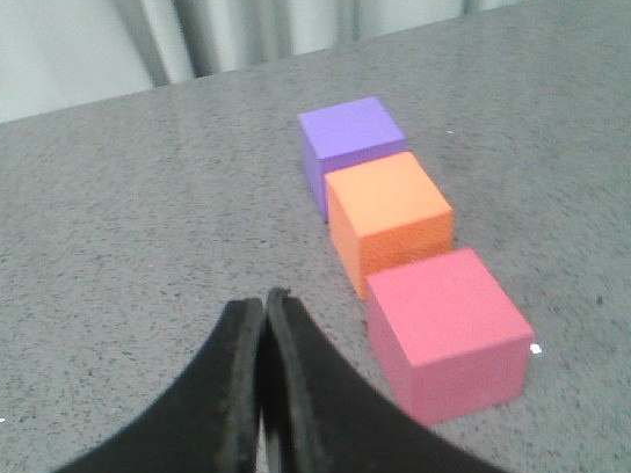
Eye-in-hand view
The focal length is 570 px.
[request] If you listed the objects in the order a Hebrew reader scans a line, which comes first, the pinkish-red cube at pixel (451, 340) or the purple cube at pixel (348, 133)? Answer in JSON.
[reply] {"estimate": "the pinkish-red cube"}
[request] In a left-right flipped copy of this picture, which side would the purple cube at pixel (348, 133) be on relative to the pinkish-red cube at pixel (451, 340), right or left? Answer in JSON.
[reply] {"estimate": "right"}
